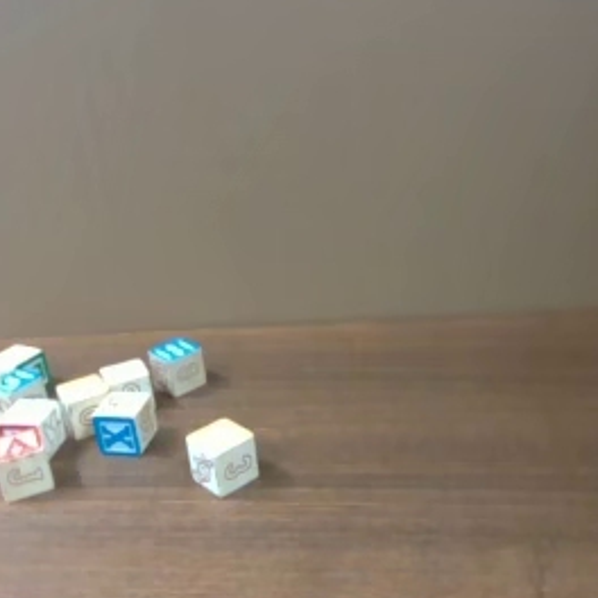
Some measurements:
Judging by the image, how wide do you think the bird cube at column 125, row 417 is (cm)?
3.8 cm
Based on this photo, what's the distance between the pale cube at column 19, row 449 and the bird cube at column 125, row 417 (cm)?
6.5 cm
